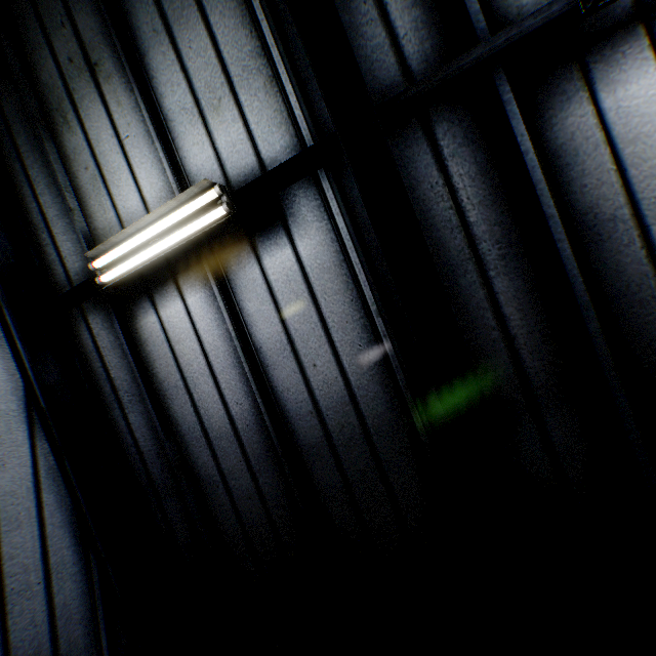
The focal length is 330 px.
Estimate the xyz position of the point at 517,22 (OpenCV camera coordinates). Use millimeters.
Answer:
(1401, -2266, 2430)

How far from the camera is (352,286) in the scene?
10.0 feet

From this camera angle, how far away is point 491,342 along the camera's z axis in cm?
277

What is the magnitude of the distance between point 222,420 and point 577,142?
4.07 m

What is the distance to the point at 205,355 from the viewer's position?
3.64 metres

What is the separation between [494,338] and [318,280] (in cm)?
164

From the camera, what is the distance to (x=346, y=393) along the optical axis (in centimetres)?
321

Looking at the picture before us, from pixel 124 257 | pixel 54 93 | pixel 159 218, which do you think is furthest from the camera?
pixel 54 93

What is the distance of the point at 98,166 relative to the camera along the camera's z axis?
3.73 metres

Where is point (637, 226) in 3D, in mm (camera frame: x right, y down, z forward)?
(2243, -740, 2381)

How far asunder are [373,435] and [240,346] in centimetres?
160

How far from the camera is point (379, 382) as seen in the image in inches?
122

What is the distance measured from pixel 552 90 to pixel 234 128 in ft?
8.83

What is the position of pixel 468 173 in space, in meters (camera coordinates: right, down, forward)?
(1.14, -1.25, 2.65)

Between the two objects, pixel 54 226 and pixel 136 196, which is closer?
pixel 136 196

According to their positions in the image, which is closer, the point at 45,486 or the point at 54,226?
the point at 45,486

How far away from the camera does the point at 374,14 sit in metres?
2.70

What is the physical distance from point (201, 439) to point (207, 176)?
9.45 ft

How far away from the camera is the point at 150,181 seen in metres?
3.55

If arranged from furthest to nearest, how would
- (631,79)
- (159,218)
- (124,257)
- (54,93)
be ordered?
(54,93), (124,257), (159,218), (631,79)

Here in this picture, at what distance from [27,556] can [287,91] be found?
5110 millimetres

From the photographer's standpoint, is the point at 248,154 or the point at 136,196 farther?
the point at 136,196

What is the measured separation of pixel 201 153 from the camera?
131 inches
